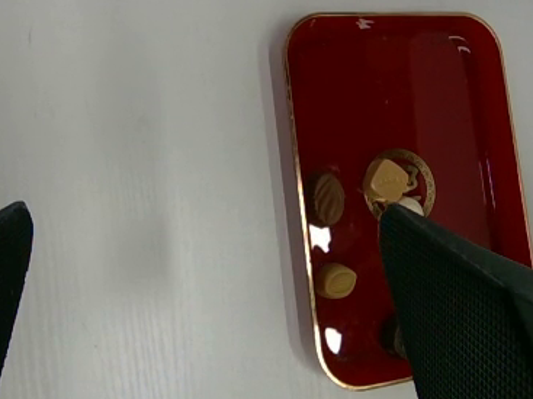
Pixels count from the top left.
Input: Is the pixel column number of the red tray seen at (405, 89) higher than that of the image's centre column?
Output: yes
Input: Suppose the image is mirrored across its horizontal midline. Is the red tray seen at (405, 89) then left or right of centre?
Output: right
